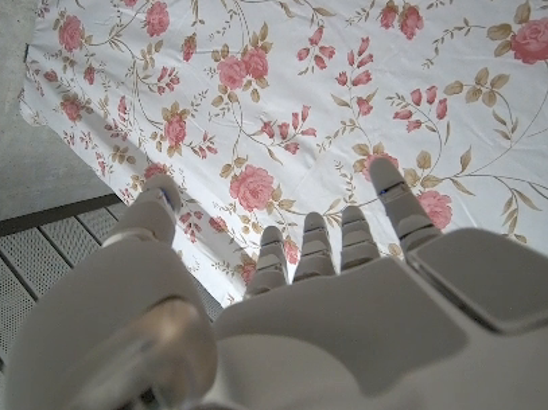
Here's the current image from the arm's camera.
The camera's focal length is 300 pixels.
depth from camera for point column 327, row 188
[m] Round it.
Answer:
0.52
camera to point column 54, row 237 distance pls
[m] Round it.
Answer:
1.31
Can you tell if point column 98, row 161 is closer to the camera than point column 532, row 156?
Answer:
No
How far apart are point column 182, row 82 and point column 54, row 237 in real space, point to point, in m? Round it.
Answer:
1.19
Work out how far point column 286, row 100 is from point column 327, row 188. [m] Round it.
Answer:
0.16
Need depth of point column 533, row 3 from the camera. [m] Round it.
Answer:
0.42
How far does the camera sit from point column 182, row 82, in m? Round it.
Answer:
0.59
